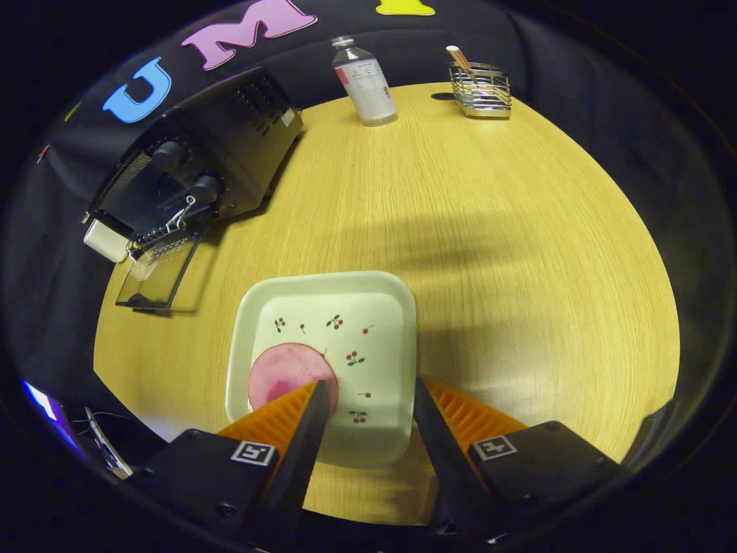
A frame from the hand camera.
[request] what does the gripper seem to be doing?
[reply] picking up or placing the round pink item
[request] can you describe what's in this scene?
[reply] a gripper with orange and black fingers is reaching over a pale tray with a cherry print and a round pink item on it. the tray sits on a light wood table, with a black toaster oven on the left and a clear bottle and a wire basket at the back. dark fabric with colorful letters hangs behind the table.
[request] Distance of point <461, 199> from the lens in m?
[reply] About 0.202 m
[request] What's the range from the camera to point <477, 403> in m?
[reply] About 0.103 m
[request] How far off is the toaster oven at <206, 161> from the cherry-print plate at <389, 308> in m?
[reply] About 0.247 m
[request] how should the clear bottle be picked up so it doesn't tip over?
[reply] grip it around the middle, keep it upright
